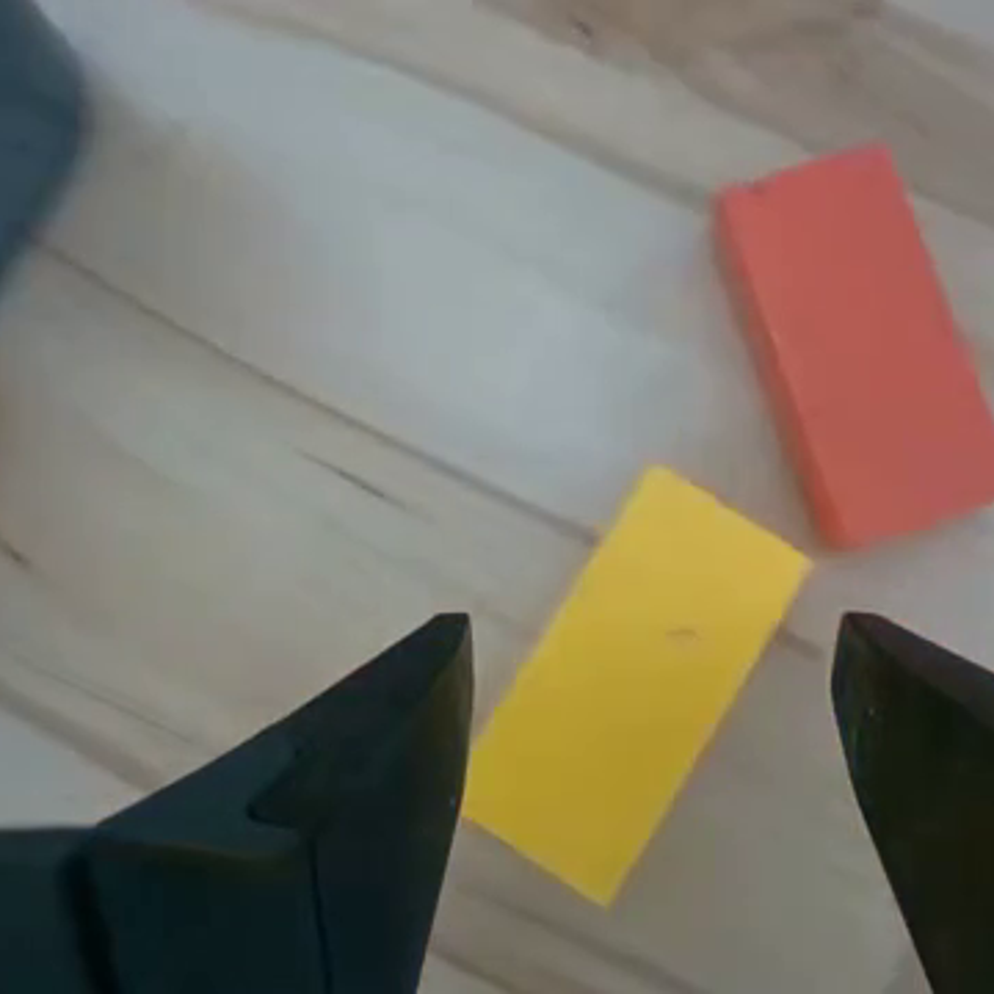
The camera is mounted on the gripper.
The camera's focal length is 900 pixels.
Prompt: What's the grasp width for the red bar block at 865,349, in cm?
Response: 3.1cm

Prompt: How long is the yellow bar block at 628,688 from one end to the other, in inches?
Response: 2.3in

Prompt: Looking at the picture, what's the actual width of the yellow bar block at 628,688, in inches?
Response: 1.2in

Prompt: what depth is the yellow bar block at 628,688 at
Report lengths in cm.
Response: 13.3cm

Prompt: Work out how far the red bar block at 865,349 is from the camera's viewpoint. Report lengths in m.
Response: 0.139m

